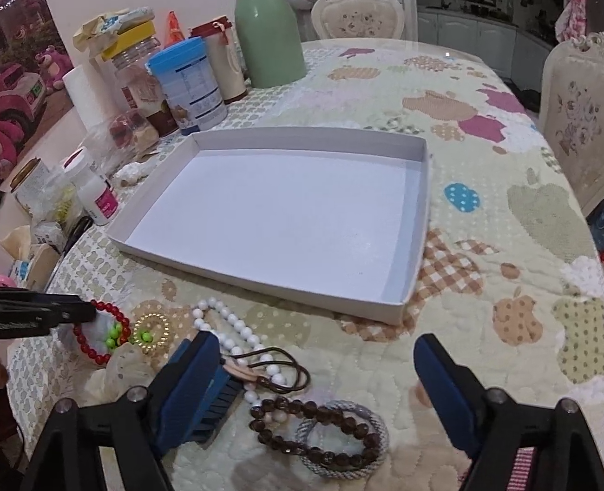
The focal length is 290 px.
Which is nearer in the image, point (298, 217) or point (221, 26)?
point (298, 217)

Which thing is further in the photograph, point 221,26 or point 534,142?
point 221,26

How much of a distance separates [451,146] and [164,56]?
457 millimetres

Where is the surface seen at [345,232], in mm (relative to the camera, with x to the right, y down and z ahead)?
(39, -12, 254)

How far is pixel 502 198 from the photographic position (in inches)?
9.76

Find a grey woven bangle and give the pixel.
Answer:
[351, 473]

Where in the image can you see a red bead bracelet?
[91, 352]

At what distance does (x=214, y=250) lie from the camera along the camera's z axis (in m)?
0.274

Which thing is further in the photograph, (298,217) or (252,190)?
(252,190)

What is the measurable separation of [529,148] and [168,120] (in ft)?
2.110

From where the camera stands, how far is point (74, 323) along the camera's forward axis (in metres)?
0.197

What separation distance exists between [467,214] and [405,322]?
13.3 cm

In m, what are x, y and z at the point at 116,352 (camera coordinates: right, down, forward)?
(-0.142, 0.079, 0.171)

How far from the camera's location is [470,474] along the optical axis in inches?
1.49

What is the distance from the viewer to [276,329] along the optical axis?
211 mm

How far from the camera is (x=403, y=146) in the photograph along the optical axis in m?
0.296

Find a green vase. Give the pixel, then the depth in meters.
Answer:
(267, 29), 0.448 meters

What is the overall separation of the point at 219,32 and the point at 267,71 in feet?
0.471

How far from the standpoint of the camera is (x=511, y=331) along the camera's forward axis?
0.168 m

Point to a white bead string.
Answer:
(233,327)

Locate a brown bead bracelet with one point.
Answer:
(322, 434)

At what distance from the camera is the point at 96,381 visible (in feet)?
0.541

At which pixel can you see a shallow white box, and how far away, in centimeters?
(252,266), 25.1 centimeters
